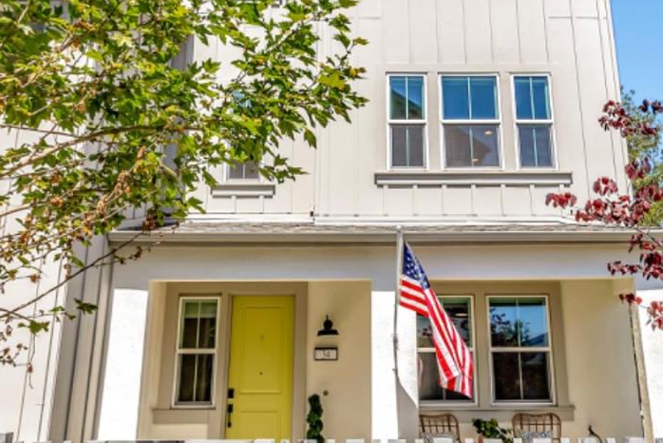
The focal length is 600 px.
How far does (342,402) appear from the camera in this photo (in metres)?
10.2

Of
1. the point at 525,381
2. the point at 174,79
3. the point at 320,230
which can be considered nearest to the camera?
the point at 174,79

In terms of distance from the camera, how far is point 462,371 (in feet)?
23.0

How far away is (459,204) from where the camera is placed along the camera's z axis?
932cm

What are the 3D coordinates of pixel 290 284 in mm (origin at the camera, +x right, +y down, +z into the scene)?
(-681, 1137, 10881)

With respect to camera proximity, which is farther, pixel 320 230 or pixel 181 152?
pixel 320 230

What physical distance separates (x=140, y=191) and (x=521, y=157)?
22.6 feet

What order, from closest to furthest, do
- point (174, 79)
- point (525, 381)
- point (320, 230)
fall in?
point (174, 79)
point (320, 230)
point (525, 381)

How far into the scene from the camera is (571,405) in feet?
32.6

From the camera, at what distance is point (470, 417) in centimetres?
1007

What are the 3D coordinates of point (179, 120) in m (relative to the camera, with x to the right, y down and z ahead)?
(-0.97, -0.66, 4.02)

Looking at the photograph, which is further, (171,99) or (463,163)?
(463,163)

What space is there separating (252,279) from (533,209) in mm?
4464

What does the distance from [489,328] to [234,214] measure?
4910mm

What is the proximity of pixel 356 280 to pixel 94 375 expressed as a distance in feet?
13.3

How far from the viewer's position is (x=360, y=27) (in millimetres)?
10239

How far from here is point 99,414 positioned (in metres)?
8.83

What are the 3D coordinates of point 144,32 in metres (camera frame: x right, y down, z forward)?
(-1.24, -1.28, 4.19)

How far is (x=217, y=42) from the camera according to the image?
36.1 ft

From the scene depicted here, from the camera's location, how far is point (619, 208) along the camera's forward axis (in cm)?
511

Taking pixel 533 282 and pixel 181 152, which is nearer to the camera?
pixel 181 152

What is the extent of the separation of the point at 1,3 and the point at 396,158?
6733 millimetres

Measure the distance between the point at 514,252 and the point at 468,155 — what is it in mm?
1890
